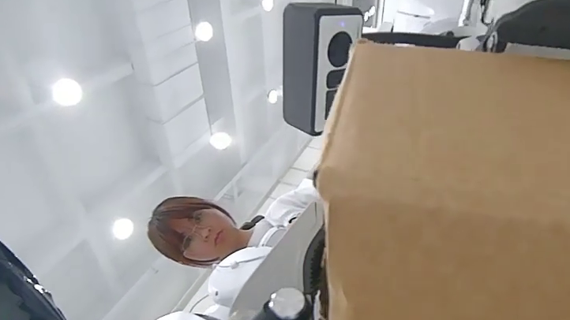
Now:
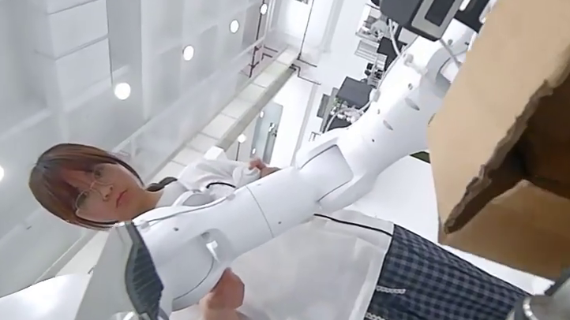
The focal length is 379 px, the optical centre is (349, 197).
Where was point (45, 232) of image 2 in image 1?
[170, 274]
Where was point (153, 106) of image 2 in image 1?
[248, 149]
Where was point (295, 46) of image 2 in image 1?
hidden
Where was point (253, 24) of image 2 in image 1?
hidden
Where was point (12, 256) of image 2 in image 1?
[146, 295]
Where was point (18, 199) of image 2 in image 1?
[147, 248]
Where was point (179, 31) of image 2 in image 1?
[263, 79]
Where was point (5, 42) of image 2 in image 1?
[123, 114]
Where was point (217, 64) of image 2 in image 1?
hidden
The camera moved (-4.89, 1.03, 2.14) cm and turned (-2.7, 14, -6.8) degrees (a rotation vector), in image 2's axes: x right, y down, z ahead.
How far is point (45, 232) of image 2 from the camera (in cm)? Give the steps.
Same point in image 1: (170, 274)
Lens distortion: too large to triangulate
Depth by eye: about 395.1 cm
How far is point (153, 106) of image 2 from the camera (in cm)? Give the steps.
Same point in image 1: (248, 149)
Lens distortion: small
With the camera's turn undone = (248, 149) rotated by (2.7, -14, 6.8) degrees = (147, 106)
Parallax in x = 147 - 153 = -6 px, too small to triangulate
Depth by eye: about 486.5 cm
